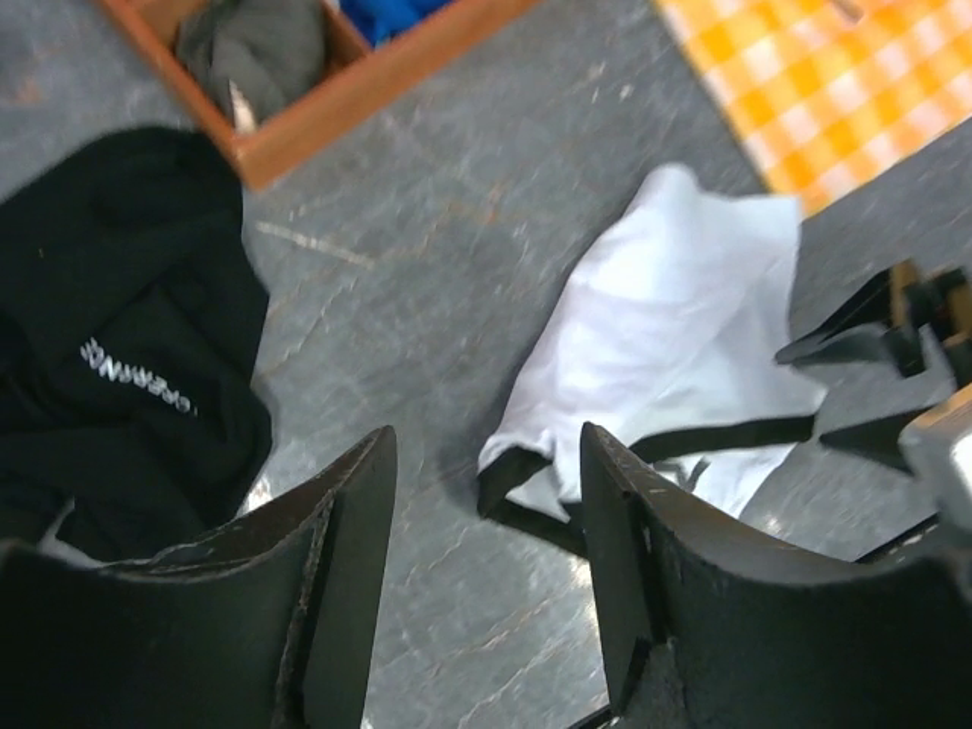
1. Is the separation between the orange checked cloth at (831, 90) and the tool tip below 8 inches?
no
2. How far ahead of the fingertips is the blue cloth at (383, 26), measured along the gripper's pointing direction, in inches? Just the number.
10.0
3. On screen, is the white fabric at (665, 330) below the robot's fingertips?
no
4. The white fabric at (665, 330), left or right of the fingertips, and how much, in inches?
right by 4.1
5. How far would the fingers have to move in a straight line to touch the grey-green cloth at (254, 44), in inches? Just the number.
10.5
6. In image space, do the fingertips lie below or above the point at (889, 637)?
above
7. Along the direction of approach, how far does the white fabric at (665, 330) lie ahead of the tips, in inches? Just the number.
6.5
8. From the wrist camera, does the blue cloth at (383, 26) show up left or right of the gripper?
left
